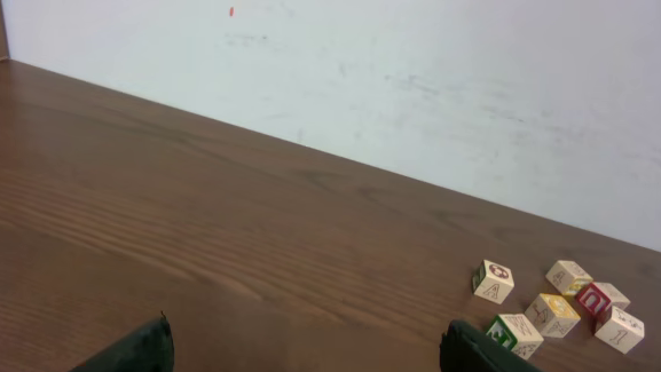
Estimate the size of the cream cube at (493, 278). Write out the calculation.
True size ≈ 3.6 cm
Endpoints: (486, 298), (499, 266)
Size in pixels = √((499 - 486)² + (298 - 266)²) = 35 px
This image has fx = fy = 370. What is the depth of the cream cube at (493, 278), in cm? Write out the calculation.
Distance = focal length × true size / size in pixels = 370 × 3.6 / 35 = 38.1 cm
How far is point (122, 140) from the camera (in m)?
0.478
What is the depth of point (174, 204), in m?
0.395
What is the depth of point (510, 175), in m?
0.588
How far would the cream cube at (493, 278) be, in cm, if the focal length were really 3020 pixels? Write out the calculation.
Distance = focal length × true size / size in pixels = 3020 × 3.6 / 35 = 310.6 cm
